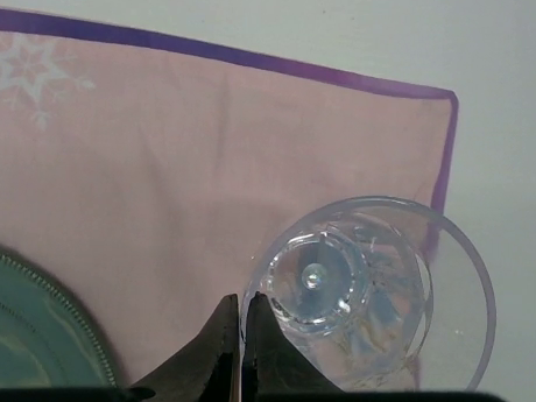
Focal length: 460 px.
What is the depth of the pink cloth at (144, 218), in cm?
26.7
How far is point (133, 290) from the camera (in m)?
0.27
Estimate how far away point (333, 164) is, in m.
0.28
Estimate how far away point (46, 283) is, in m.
0.25
